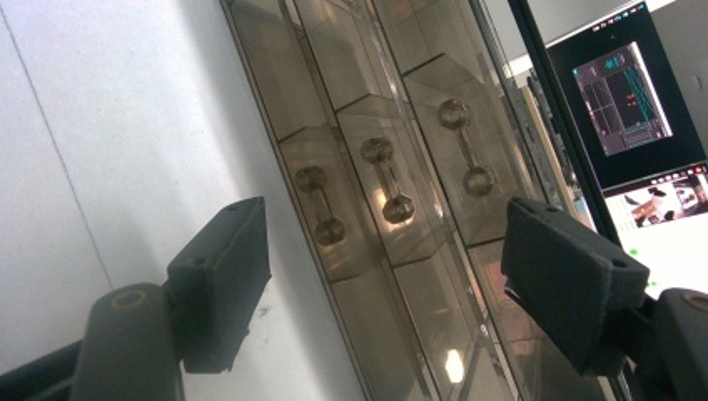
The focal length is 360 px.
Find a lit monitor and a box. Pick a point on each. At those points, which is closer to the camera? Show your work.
Lit monitor: pixel (635, 92), depth ~ 130.5 cm
Box: pixel (388, 177), depth ~ 14.8 cm
Compare the depths: 14.8 < 130.5
Answer: box
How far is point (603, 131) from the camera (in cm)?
138.0
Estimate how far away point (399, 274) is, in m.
0.153
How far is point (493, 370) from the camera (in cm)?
14.2
